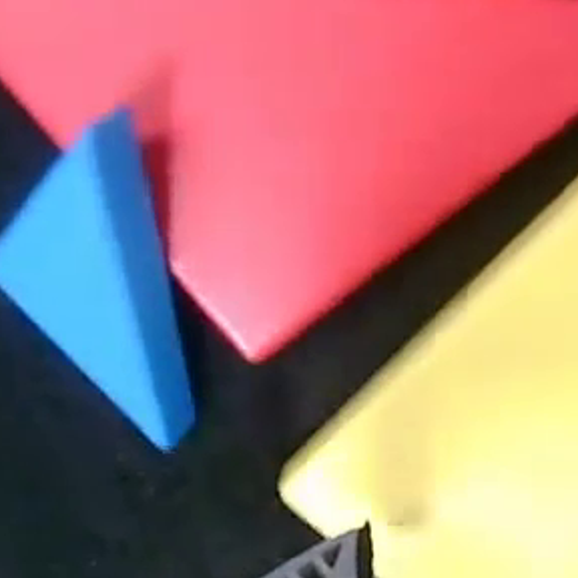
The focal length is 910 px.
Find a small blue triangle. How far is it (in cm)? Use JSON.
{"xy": [95, 279], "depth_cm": 11.2}
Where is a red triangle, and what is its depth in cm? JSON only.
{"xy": [298, 109], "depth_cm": 10.9}
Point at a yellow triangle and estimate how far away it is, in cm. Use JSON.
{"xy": [494, 470], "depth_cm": 12.9}
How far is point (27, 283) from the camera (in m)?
0.117
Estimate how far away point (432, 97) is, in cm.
10.8
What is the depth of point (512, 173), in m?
0.118
